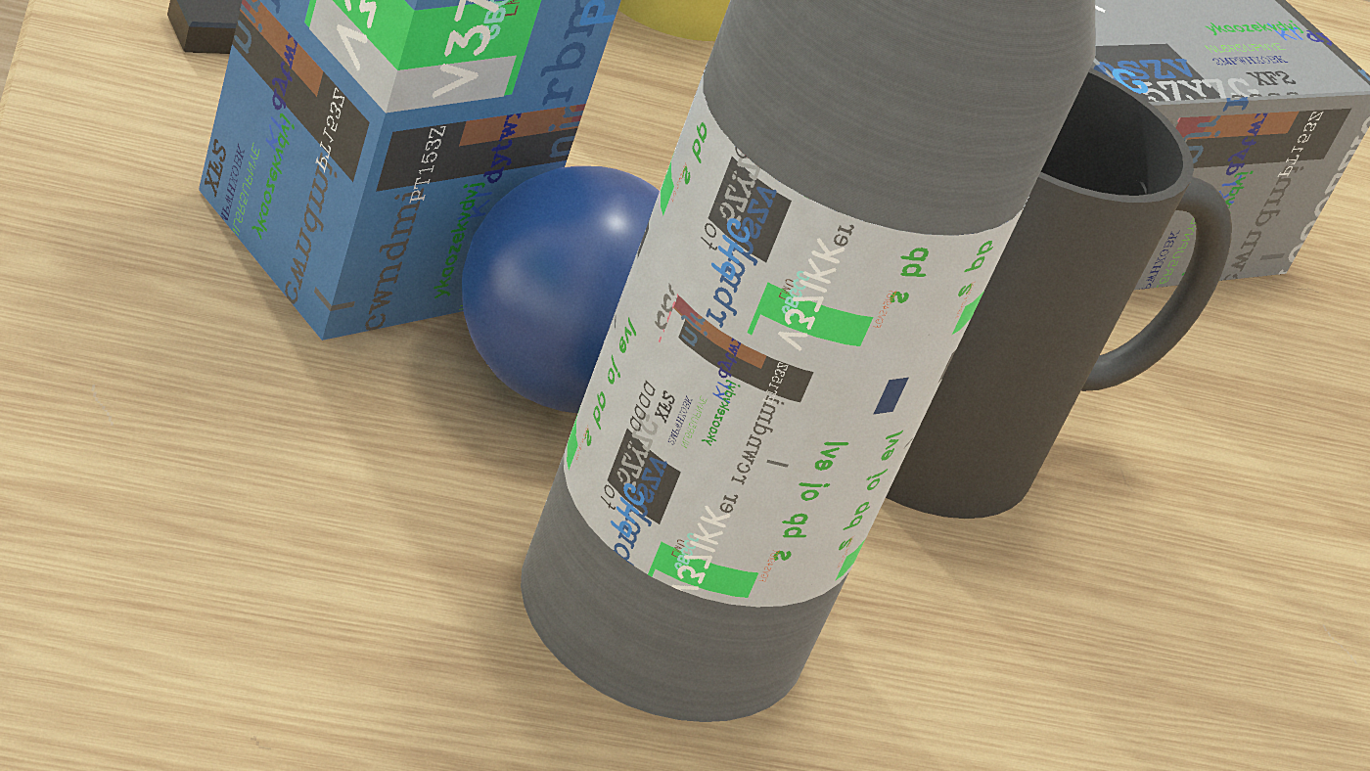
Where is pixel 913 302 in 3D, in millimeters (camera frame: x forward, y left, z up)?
(523, -49, 18)

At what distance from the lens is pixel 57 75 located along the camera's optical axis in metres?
0.724

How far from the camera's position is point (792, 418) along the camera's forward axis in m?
0.538

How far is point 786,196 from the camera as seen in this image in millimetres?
509

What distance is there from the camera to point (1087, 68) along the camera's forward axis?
1.671ft

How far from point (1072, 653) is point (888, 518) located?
6.3 centimetres

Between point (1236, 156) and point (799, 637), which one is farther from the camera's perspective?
point (1236, 156)

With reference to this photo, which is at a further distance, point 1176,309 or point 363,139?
point 1176,309

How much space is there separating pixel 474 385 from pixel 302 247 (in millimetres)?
59

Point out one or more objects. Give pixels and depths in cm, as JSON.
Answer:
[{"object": "block", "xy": [205, 24], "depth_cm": 75.0}]

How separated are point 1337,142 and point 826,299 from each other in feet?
1.177

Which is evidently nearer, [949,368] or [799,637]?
[799,637]

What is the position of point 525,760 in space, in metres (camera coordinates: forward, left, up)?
(0.570, 0.037, -0.087)

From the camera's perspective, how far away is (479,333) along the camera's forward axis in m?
0.649

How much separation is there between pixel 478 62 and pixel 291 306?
9.3 centimetres

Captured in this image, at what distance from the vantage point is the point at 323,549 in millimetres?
604

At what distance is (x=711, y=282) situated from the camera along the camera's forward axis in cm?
52.9

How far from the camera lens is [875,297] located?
0.519m
